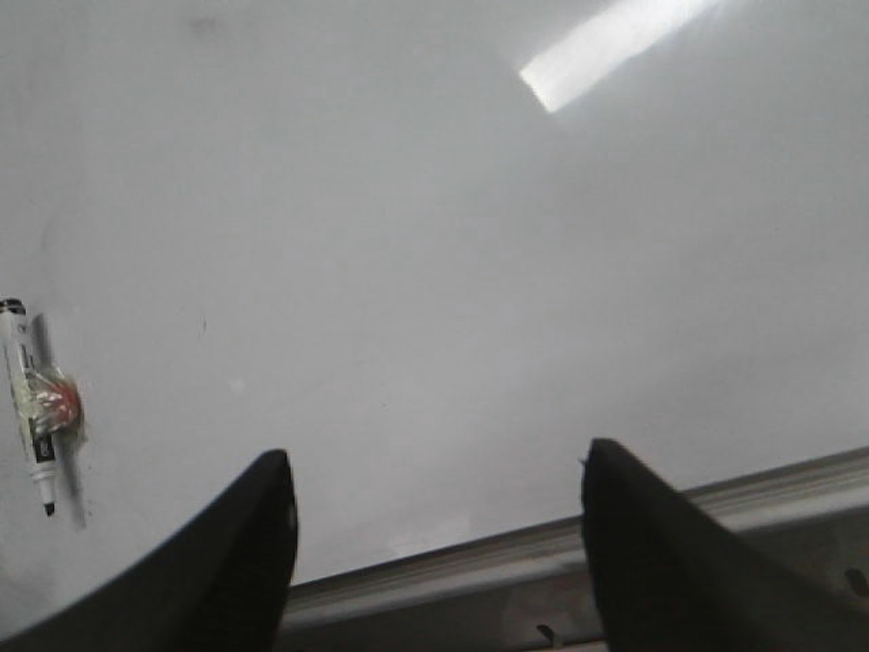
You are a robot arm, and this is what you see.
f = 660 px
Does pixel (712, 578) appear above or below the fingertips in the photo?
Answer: below
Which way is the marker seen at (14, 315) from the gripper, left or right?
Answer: left
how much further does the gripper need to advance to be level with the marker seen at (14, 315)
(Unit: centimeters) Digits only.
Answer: 32.6
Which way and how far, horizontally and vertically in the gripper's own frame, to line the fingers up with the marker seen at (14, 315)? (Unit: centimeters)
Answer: 28.2 left, then 9.0 down
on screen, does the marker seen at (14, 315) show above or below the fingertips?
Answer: above
